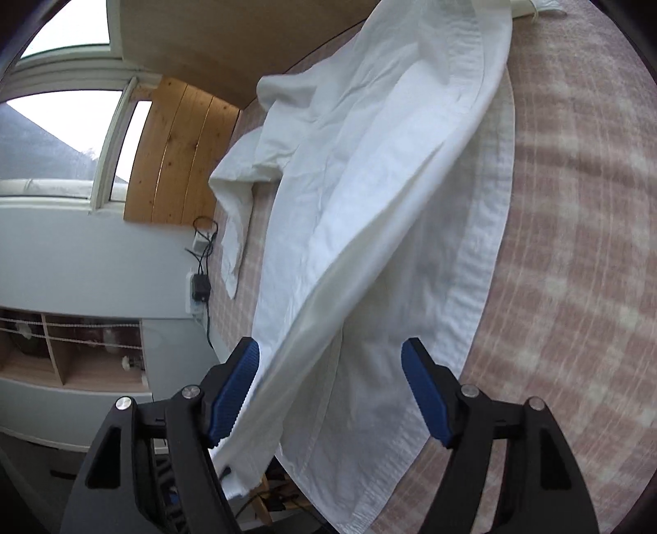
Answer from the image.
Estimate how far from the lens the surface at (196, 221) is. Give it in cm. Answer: 63.2
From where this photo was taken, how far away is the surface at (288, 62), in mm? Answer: 329
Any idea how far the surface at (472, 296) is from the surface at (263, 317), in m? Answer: 0.206
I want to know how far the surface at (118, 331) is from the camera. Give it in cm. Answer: 60.1
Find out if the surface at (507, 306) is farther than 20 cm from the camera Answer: no
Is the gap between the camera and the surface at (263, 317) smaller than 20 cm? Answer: no
